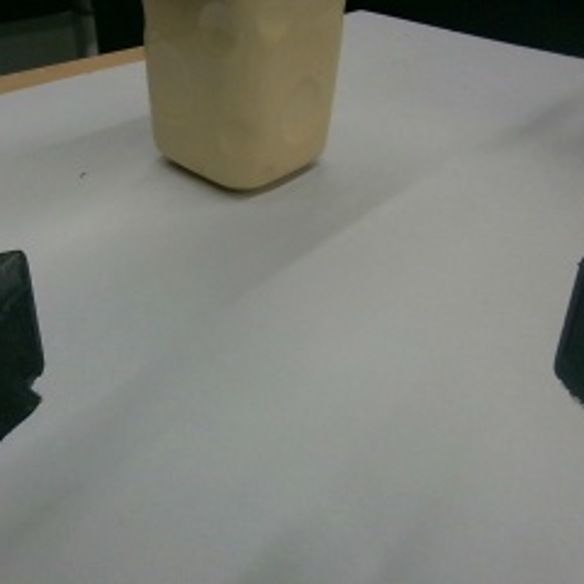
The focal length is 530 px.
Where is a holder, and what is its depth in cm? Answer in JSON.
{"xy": [244, 88], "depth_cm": 24.3}
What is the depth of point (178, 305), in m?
0.214
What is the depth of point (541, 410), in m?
0.182
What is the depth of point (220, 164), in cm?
27.2
